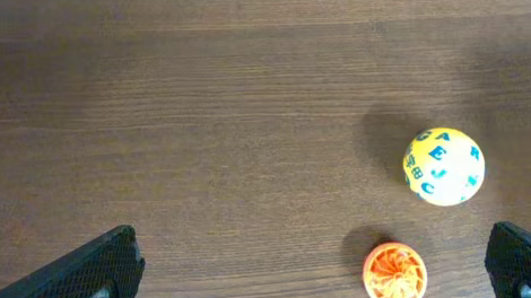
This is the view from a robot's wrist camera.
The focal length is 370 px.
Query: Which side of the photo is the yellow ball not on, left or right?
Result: left
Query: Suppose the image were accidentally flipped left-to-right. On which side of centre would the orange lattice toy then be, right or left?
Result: left
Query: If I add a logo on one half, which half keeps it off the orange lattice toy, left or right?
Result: left
